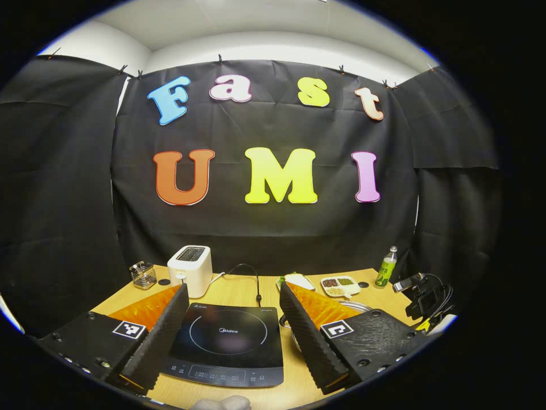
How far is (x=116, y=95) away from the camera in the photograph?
1.888ft

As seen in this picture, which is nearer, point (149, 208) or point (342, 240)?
point (149, 208)

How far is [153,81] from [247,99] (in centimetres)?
65.5

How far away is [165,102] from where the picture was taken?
72.7 centimetres

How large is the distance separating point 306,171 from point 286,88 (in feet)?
1.80

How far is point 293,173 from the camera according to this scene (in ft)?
2.81

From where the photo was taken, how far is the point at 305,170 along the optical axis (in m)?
0.86

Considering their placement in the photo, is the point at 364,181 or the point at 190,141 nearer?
the point at 190,141

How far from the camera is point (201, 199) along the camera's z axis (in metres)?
0.80

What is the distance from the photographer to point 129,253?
2.463ft

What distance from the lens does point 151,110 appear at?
2.354ft

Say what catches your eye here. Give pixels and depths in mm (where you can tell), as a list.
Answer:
- cooktop (226, 341): 297 mm
- wire holder (143, 275)

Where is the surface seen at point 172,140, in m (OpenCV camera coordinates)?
(-0.494, -0.377, 0.762)

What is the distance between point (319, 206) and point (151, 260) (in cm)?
93.7

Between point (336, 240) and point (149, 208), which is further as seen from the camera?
point (336, 240)

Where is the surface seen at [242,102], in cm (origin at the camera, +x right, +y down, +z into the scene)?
(-13.0, -60.2, 79.5)

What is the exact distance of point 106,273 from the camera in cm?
57.3

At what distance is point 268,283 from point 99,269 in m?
0.86
